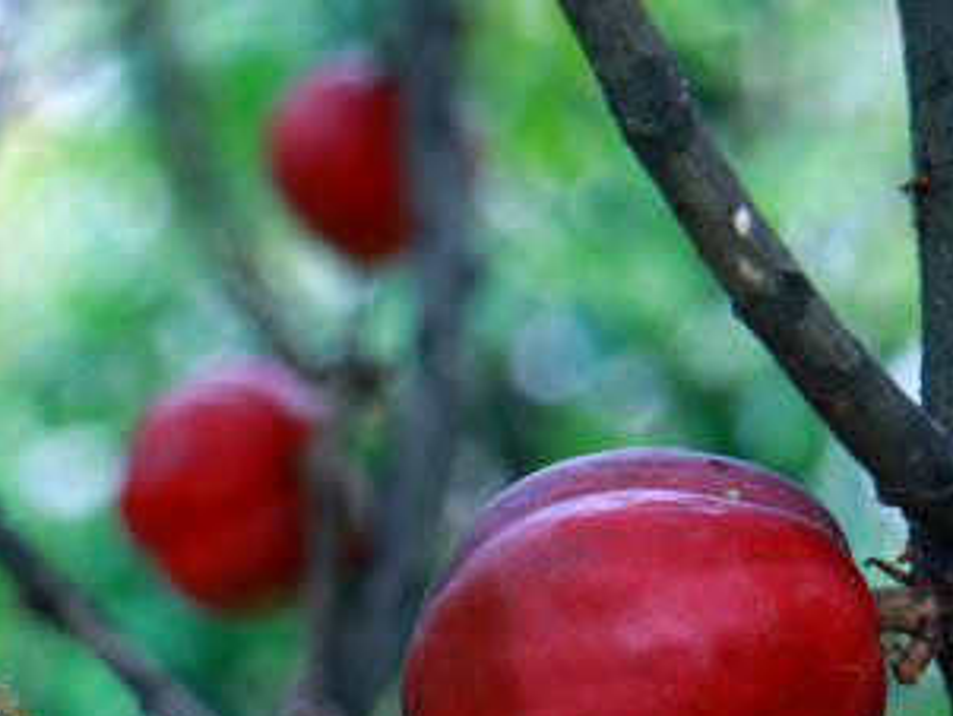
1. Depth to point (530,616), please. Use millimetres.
~350 millimetres
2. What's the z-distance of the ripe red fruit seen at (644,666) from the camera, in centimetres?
~34.7 centimetres
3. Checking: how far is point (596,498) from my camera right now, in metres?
~0.359 metres
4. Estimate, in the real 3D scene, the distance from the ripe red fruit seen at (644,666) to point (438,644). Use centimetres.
~2.6 centimetres
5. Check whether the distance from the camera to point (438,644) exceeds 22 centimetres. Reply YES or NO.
YES
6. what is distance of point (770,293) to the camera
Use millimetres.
~320 millimetres
